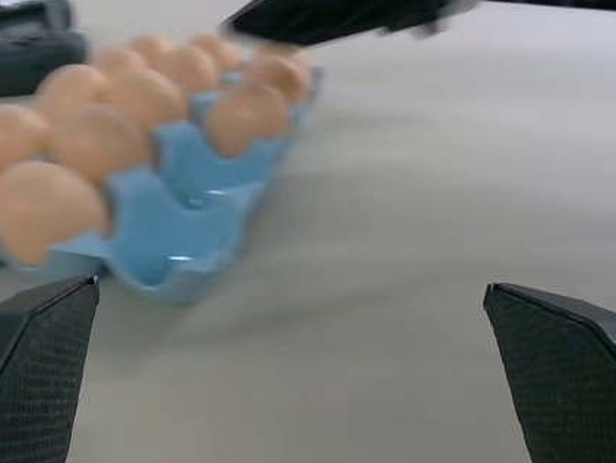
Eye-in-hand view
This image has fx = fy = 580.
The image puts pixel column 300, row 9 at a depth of 23.2 cm.
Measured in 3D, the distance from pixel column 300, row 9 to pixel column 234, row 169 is 7.1 cm.
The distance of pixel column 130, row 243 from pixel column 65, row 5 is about 44.4 cm.
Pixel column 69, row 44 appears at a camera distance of 43.0 cm.
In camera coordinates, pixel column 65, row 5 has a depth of 54.9 cm.
